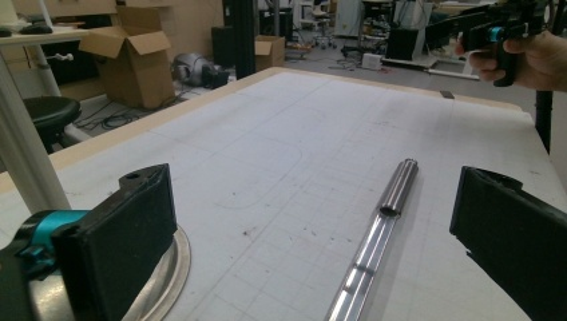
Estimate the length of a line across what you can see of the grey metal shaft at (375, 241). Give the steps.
Physical span ≈ 1.8 cm
Edge pixels: (365, 237), (385, 246)
Apparent span = √((385 − 365)² + (246 − 237)²) = 22 px
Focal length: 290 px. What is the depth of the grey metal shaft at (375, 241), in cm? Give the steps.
Depth = focal length × physical span ÷ apparent span = 290 × 1.8 ÷ 22 = 23.7 cm
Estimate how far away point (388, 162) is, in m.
0.356
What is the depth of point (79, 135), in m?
1.611
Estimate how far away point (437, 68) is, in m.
3.166
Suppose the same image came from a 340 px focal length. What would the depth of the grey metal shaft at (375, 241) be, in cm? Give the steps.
Depth = focal length × physical span ÷ apparent span = 340 × 1.8 ÷ 22 = 27.8 cm
